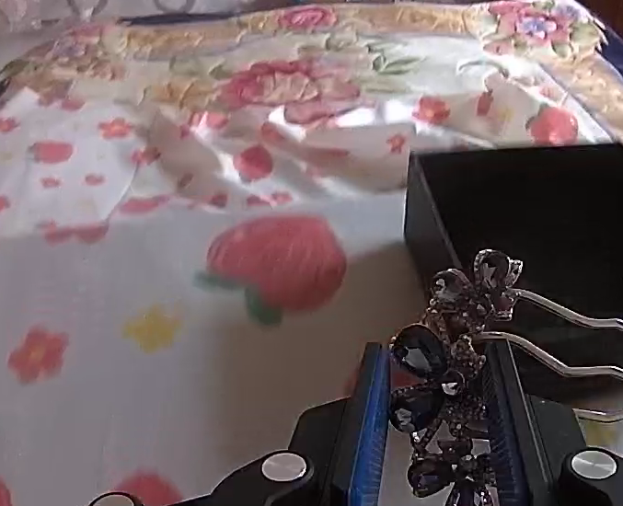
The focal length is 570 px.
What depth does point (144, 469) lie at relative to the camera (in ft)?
0.725

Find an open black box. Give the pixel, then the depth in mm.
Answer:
(569, 236), 297 mm

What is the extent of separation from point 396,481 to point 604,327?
0.101m

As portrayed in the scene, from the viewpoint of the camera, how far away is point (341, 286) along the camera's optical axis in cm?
29.2

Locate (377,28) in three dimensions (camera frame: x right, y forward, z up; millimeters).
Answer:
(140, 1237, 518)

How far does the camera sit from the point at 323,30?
1.233 metres

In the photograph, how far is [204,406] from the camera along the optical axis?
24.4cm

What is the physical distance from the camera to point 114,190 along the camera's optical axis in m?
0.809

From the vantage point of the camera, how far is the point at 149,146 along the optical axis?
35.70 inches

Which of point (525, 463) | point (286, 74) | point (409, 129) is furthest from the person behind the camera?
point (286, 74)

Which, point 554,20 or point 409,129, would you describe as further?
point 554,20

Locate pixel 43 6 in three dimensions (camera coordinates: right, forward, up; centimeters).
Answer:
(-104.0, 179.2, 86.2)

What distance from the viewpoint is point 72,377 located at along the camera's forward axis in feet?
0.841

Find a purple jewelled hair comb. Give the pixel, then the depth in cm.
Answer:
(454, 402), 11.6 cm

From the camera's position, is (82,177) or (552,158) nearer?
(552,158)

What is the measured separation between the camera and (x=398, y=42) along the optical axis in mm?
1187

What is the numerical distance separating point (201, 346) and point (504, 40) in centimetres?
119.8

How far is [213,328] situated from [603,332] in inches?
7.06

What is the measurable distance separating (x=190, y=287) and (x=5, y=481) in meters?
0.141
